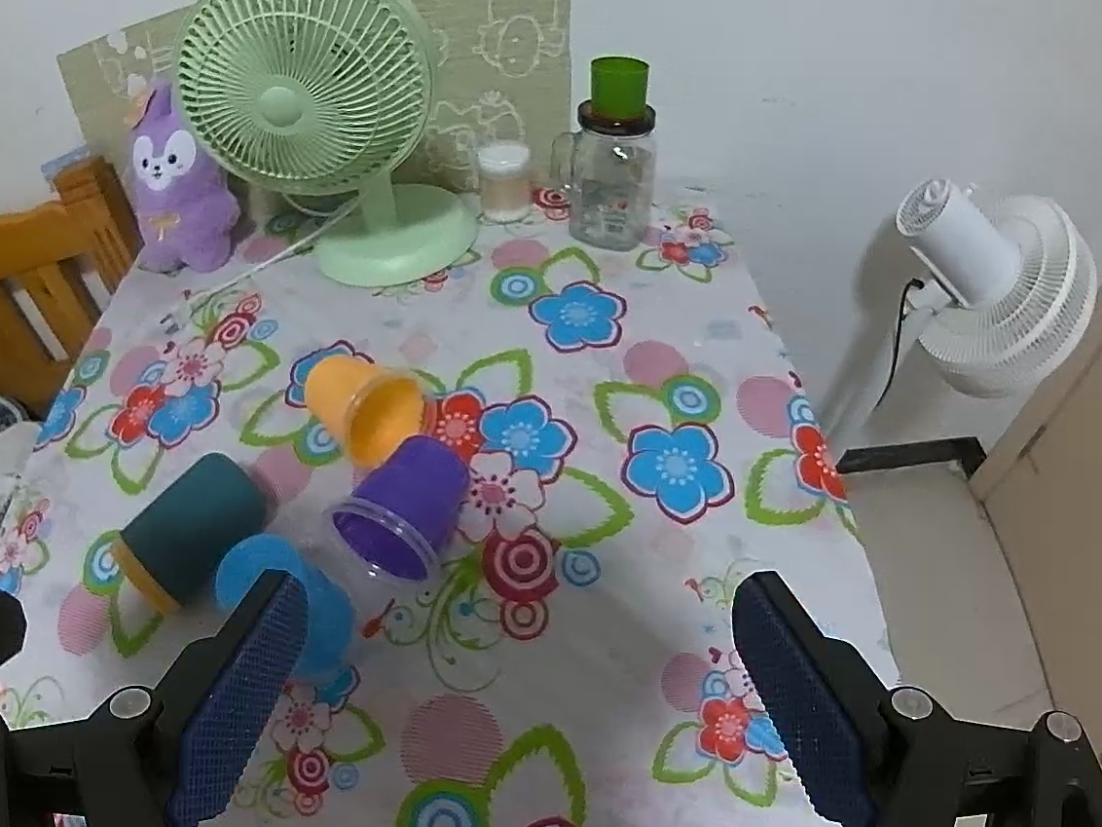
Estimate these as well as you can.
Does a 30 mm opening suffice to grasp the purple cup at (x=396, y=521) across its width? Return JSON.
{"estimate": false}
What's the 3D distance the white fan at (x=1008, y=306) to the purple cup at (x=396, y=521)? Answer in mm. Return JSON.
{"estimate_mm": 705}
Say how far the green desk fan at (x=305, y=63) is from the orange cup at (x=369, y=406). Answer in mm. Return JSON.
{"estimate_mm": 252}
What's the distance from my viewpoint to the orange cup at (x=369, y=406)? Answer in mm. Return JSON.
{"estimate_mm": 407}
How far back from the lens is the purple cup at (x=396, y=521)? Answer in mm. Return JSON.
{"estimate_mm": 320}
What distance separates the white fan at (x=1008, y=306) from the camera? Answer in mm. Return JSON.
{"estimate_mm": 527}
